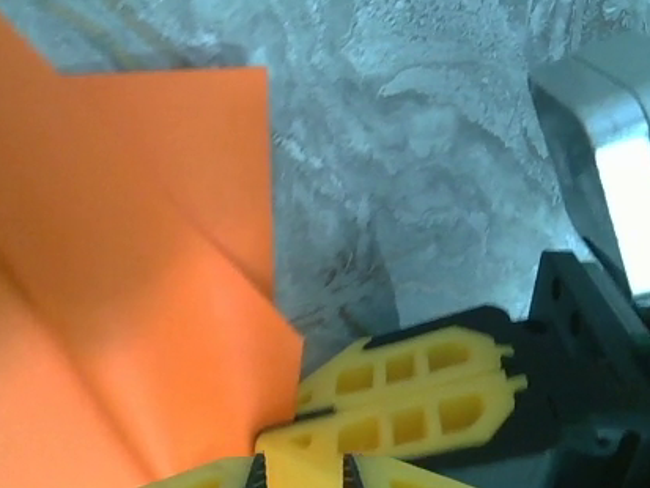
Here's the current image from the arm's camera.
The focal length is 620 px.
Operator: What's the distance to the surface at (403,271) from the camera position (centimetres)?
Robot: 19.2 centimetres
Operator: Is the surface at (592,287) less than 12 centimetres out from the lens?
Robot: No
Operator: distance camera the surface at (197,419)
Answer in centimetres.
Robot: 14.1 centimetres
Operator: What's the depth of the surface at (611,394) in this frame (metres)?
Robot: 0.127 metres
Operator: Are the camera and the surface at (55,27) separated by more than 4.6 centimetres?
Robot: Yes
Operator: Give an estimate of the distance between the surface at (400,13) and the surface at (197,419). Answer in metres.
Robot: 0.118 metres
